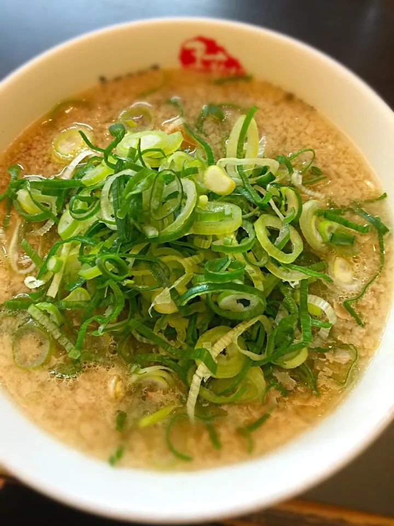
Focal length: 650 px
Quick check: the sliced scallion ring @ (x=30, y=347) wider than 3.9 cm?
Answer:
no
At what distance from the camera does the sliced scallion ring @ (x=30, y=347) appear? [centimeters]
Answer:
29.8 cm
